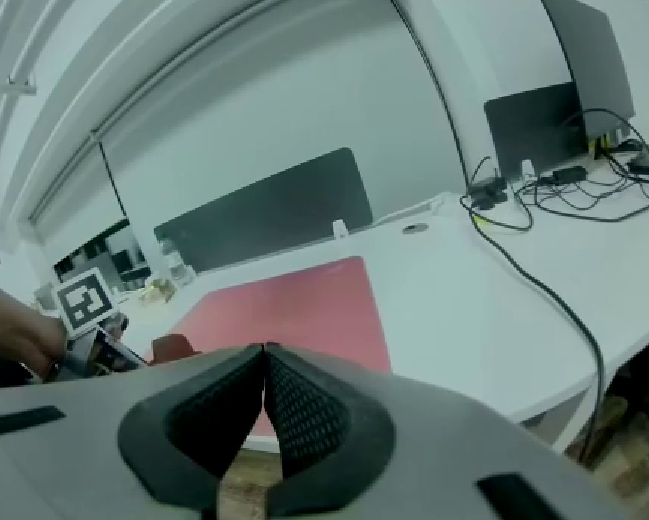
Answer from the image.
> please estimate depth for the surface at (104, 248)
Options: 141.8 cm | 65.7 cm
141.8 cm
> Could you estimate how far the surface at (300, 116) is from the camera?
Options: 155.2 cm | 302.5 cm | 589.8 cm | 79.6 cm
79.6 cm
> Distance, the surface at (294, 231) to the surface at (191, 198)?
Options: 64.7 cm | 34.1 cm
64.7 cm
